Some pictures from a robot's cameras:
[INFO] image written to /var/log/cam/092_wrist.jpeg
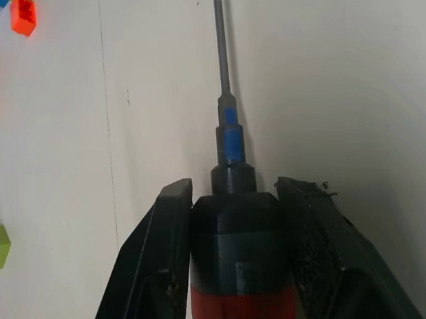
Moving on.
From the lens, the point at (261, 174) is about 9.8 cm away.
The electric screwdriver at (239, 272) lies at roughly 7.8 cm from the camera.
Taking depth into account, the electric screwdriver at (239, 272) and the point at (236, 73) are 7.7 cm apart.
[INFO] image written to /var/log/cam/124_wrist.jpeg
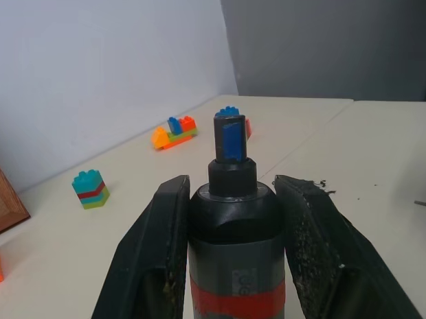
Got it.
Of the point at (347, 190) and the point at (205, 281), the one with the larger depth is the point at (347, 190).
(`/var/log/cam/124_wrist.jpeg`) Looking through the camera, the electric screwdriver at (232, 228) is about 8.1 cm away.
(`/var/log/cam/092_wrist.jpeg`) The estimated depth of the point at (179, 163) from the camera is 12.9 cm.
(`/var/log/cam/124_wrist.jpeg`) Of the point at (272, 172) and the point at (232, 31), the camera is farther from the point at (232, 31).
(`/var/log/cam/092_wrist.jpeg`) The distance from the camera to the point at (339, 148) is 8.7 cm.
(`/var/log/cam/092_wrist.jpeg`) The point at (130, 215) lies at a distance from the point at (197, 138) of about 6.9 cm.
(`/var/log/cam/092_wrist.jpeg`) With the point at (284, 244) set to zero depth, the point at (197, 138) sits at 3.6 cm.
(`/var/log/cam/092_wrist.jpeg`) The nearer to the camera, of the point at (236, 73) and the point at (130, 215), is the point at (236, 73).
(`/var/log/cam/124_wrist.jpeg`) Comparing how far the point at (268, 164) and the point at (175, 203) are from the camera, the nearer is the point at (175, 203).
